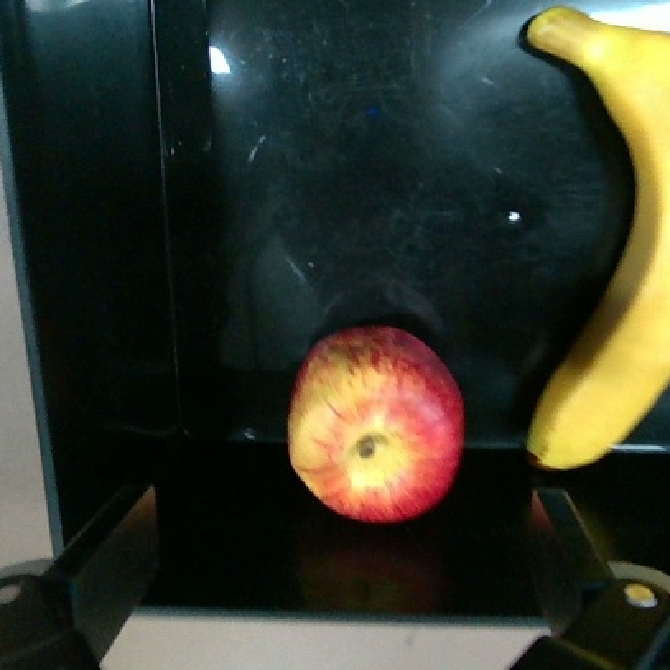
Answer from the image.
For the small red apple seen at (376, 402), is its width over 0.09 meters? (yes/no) no
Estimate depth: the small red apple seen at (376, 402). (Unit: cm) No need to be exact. 23 centimeters
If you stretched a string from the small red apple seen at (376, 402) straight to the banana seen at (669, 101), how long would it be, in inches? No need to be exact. 6 inches
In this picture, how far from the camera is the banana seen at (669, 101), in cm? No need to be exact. 23 centimeters
